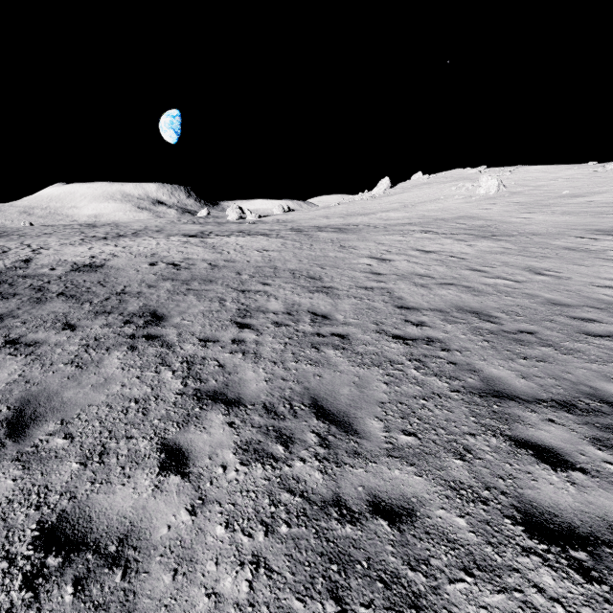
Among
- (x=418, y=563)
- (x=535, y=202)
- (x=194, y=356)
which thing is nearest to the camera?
(x=418, y=563)

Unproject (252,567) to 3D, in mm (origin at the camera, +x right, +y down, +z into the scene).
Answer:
(-413, 1993, 2340)

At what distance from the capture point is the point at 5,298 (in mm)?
9875

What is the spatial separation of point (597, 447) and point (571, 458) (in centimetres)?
45

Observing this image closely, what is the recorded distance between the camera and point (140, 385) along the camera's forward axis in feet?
15.8

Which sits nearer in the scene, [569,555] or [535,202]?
[569,555]

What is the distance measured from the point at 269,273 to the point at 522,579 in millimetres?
11593

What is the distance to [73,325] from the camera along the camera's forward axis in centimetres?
743

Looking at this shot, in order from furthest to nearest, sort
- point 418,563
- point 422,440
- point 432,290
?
point 432,290 → point 422,440 → point 418,563

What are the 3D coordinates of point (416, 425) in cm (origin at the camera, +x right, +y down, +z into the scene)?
(139, 151, 388)

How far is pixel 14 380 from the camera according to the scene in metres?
4.97

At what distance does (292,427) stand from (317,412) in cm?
45

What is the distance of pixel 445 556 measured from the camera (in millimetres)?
2410

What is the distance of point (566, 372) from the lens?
5.10 meters

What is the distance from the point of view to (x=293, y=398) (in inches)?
175

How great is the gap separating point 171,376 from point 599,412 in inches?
245

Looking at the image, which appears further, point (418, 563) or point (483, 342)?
point (483, 342)

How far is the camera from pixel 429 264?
44.1 feet

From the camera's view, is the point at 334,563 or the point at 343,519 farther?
the point at 343,519

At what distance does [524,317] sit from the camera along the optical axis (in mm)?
7594

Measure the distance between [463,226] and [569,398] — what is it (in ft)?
75.3

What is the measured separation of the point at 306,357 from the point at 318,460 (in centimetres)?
246

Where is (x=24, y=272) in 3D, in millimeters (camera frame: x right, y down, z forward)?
(-12899, -1555, 14016)
